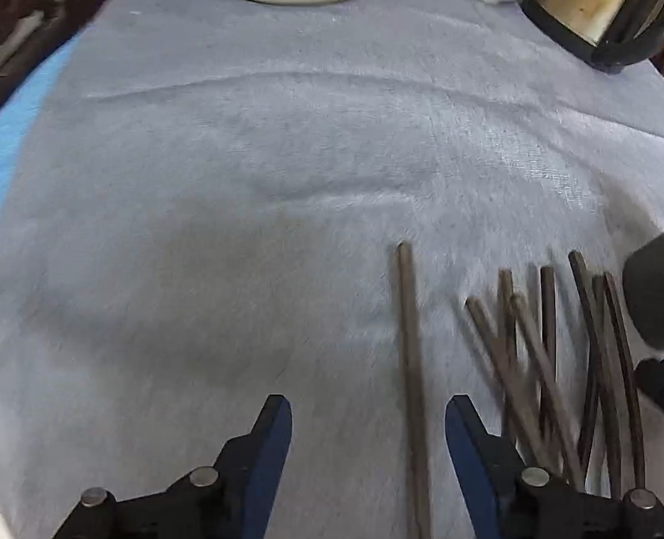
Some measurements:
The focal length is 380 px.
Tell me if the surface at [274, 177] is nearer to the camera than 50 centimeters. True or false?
true
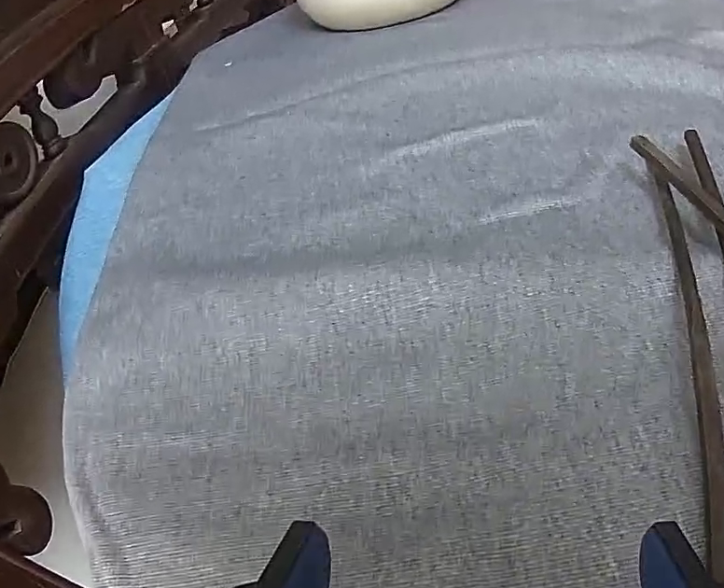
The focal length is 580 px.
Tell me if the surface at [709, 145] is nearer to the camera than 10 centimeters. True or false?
false
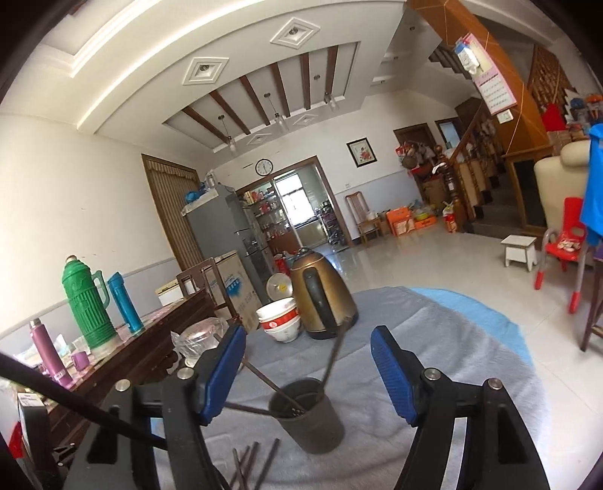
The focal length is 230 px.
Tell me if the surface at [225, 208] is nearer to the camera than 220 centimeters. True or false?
false
